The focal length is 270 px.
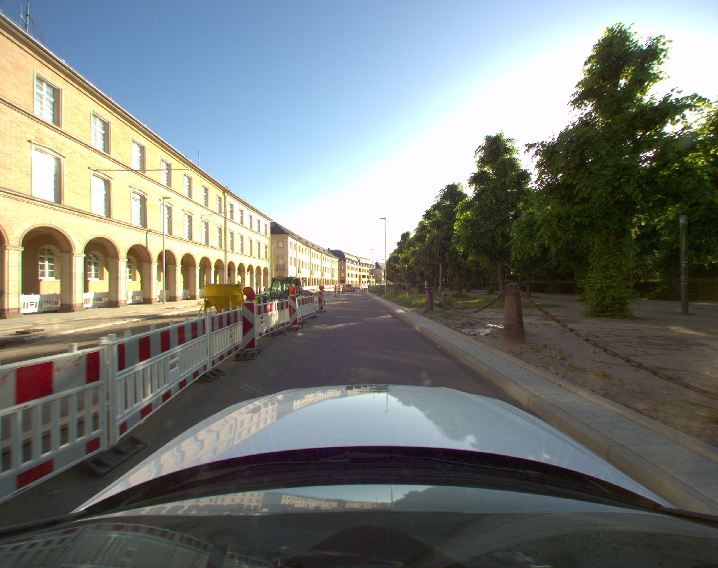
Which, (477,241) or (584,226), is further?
(477,241)

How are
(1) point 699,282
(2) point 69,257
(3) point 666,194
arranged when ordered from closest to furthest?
(3) point 666,194 → (2) point 69,257 → (1) point 699,282

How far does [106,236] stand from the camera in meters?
17.7

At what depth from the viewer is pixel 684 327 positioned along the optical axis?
7207mm

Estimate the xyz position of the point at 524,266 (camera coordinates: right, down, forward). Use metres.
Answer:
(14.61, -1.44, 24.46)

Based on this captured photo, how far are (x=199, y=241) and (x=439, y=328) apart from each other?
2925 cm

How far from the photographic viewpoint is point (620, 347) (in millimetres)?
5081

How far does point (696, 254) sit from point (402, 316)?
2455 cm

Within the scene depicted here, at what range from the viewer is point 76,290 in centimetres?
1578

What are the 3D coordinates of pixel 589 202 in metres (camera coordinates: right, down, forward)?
(9.02, -3.13, 10.73)

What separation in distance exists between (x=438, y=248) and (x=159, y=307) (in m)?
21.6

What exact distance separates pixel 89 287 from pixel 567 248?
33919mm

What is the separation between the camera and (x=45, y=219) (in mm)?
14133

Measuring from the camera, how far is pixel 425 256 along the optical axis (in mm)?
23395

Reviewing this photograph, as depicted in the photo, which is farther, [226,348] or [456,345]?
[456,345]

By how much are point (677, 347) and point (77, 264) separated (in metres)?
25.3

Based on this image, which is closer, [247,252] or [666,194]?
[666,194]

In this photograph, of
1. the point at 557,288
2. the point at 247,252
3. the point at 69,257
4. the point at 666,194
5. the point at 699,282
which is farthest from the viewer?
the point at 247,252

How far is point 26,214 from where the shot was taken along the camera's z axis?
13.3 metres

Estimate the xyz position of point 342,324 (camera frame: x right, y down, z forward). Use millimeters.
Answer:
(-833, 1593, 10272)

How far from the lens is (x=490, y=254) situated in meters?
16.9

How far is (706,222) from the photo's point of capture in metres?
11.3

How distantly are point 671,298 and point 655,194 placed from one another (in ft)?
53.9
